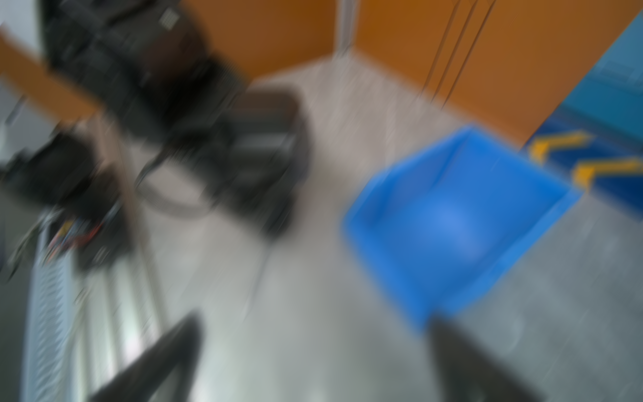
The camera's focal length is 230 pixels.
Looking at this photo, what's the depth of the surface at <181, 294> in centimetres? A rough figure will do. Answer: 30 cm
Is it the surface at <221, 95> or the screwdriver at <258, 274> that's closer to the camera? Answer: the surface at <221, 95>
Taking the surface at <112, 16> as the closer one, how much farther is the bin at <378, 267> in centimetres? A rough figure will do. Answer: 16 cm
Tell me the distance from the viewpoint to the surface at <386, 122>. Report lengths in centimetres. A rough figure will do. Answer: 54 cm
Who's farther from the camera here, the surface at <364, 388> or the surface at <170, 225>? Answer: the surface at <170, 225>
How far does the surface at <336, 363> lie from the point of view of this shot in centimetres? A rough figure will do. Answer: 26 cm
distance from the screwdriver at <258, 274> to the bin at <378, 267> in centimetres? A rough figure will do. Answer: 16 cm
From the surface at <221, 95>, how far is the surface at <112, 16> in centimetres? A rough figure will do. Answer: 7 cm
